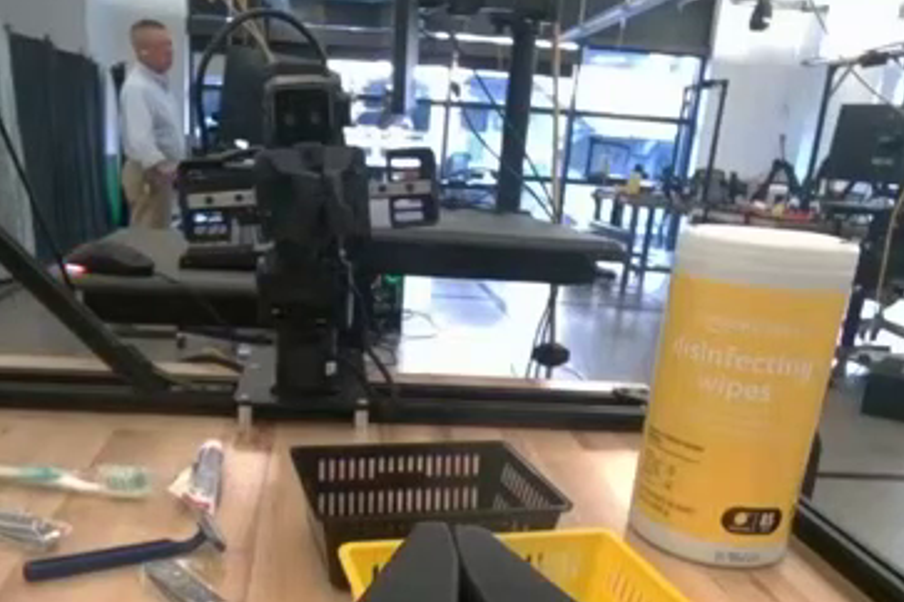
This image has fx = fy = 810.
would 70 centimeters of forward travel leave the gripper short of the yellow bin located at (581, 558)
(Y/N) N.
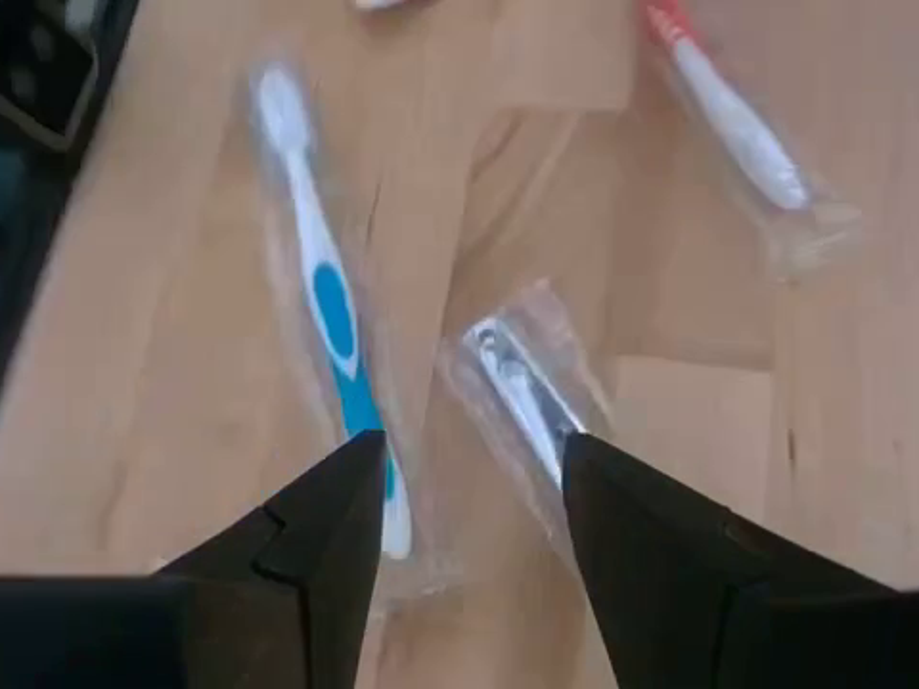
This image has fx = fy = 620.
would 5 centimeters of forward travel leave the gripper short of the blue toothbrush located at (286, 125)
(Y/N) Y.
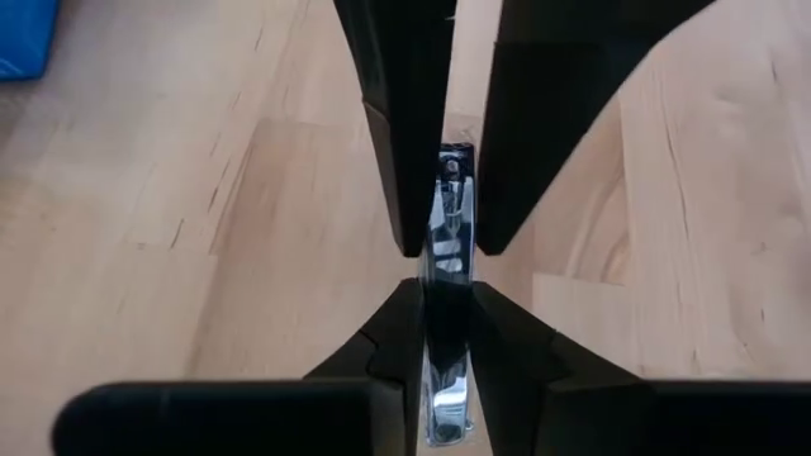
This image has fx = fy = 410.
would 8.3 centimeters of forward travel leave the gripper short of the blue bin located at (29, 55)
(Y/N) Y.
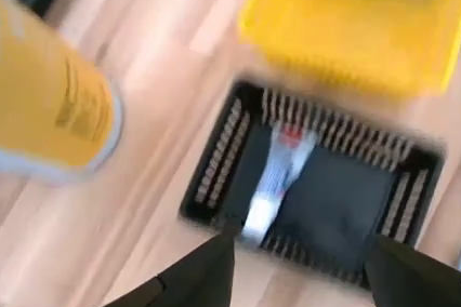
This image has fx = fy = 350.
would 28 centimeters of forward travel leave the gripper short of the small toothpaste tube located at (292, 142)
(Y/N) N.
